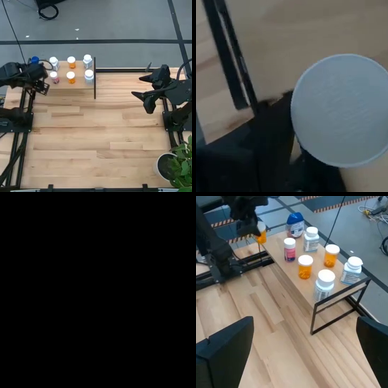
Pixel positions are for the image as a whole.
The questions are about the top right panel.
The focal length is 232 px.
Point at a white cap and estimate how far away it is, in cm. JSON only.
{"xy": [346, 110], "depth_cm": 8.7}
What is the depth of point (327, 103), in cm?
8.7
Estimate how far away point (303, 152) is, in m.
0.34
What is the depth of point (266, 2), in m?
0.22
